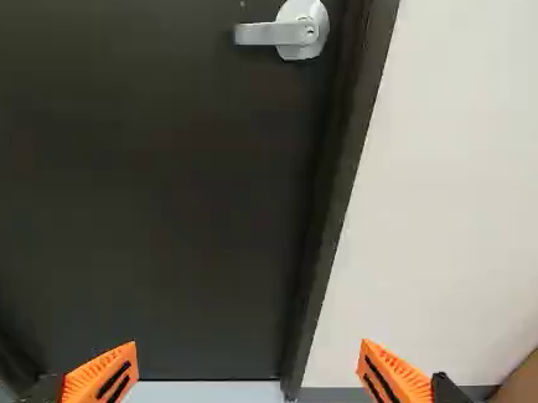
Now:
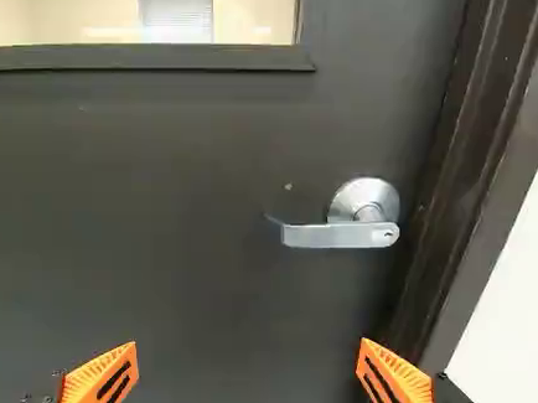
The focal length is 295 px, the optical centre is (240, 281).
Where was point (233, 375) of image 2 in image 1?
[210, 194]
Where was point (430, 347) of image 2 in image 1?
[347, 138]
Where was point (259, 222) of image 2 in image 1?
[223, 38]
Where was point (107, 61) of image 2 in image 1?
out of view
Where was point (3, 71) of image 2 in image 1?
out of view
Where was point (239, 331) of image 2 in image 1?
[213, 149]
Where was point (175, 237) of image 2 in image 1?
[158, 53]
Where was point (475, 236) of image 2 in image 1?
[370, 27]
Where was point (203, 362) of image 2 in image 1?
[186, 181]
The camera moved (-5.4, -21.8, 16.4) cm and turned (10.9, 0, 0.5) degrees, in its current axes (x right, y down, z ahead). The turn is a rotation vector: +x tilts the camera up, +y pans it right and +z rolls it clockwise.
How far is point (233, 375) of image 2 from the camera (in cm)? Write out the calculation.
Same point in image 1: (210, 194)
Lens distortion: small
Without the rotation = (210, 194) rotated by (-10.9, 0, -0.5) degrees = (211, 253)
Parallax in y = 253 - 375 = -122 px
Pixels from centre = 253 - 281 = -28 px
Depth = (focal length * move down - pixels from centre * move ahead) / parallax = (295 * (-21.8) - (-28) * 16.4) / (-122) = (-6431 - (-459.2)) / (-122) = -5971.8 / (-122) = 48.9 cm
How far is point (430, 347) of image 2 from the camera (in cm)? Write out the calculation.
Same point in image 1: (347, 138)
Lens distortion: small
Without the rotation = (347, 138) rotated by (-10.9, 0, -0.5) degrees = (339, 201)
Parallax in y = 201 - 347 = -146 px
Pixels from centre = 201 - 281 = -80 px
Depth = (focal length * move down - pixels from centre * move ahead) / parallax = (295 * (-21.8) - (-80) * 16.4) / (-146) = (-6431 - (-1312)) / (-146) = -5119 / (-146) = 35.1 cm
